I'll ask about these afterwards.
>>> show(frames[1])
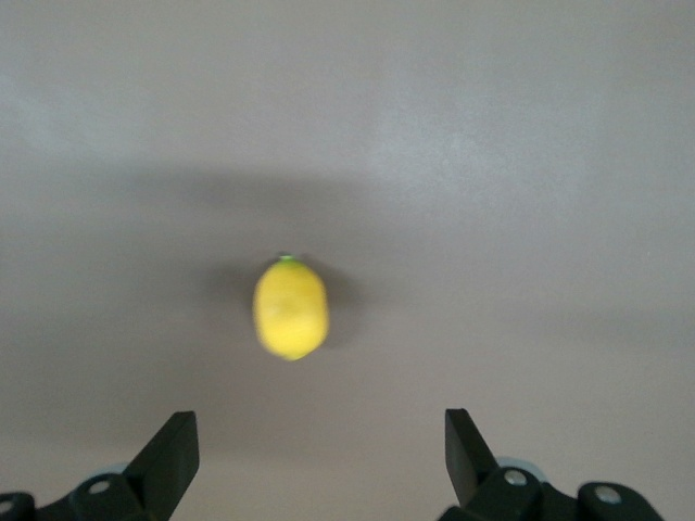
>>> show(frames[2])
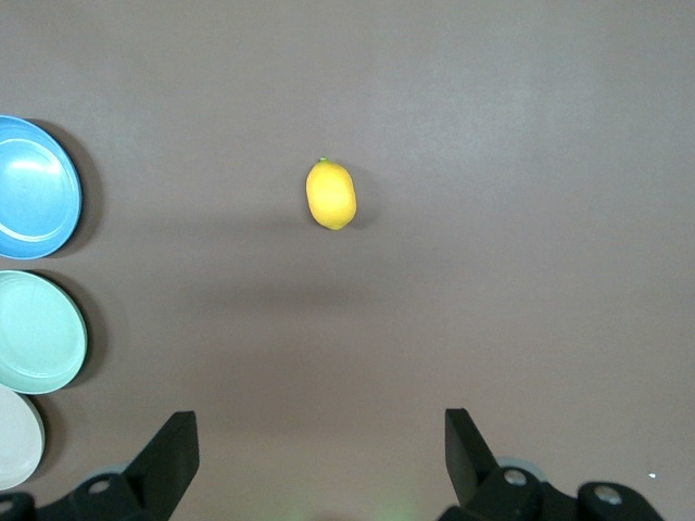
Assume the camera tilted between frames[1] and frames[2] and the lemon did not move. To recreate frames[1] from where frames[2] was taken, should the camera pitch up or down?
up
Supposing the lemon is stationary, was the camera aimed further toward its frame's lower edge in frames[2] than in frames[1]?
yes
